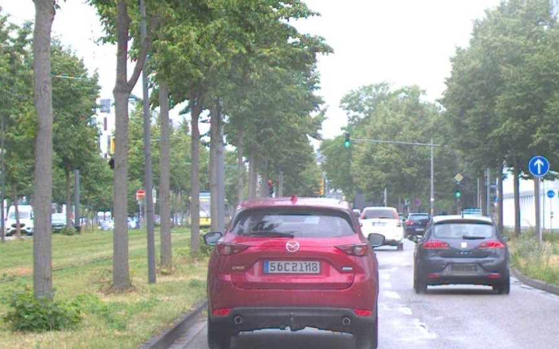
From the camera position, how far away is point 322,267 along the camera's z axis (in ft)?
73.8

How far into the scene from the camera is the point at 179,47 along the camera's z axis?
4214 centimetres

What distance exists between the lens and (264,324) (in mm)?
22477

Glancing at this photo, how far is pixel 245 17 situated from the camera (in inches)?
1829

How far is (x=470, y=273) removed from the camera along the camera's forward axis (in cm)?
3933

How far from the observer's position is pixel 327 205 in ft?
74.5

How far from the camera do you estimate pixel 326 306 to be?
22.3 m

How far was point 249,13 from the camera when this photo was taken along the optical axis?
44.2 metres
